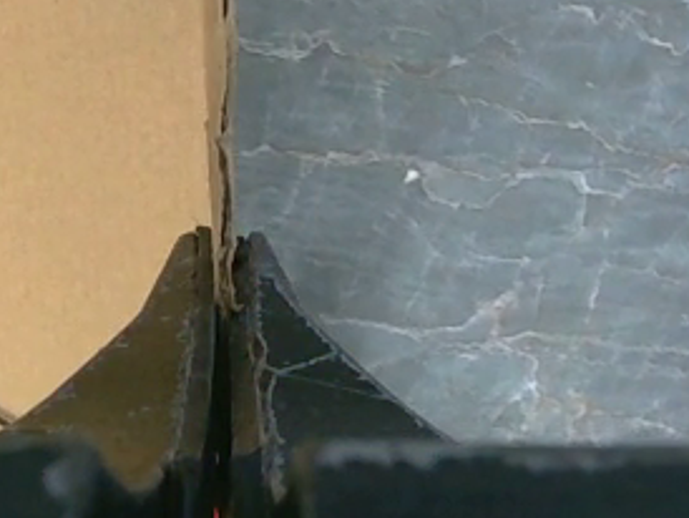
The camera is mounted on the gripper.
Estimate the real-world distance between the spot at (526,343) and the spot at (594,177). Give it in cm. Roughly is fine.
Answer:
Straight line: 8 cm.
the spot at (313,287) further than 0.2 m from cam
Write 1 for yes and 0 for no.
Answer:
1
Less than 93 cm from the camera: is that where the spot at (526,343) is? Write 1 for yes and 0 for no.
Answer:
1
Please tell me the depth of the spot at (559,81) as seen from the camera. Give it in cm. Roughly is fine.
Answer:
The spot at (559,81) sits about 33 cm away.
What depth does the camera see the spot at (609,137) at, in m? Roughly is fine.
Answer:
0.35 m from the camera.
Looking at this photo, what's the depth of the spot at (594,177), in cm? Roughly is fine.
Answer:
36 cm from the camera.
